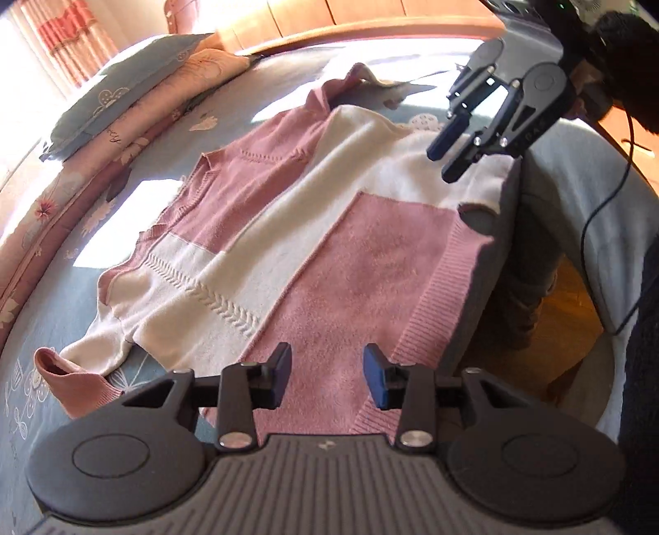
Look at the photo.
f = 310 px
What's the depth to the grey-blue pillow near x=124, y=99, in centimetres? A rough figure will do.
The estimated depth of the grey-blue pillow near x=124, y=99 from the camera is 70 cm.
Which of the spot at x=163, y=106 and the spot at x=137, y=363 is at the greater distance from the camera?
Of the spot at x=163, y=106 and the spot at x=137, y=363, the more distant from the viewpoint is the spot at x=163, y=106.
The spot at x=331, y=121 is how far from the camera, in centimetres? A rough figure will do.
The camera depth at the spot at x=331, y=121 is 40 cm.
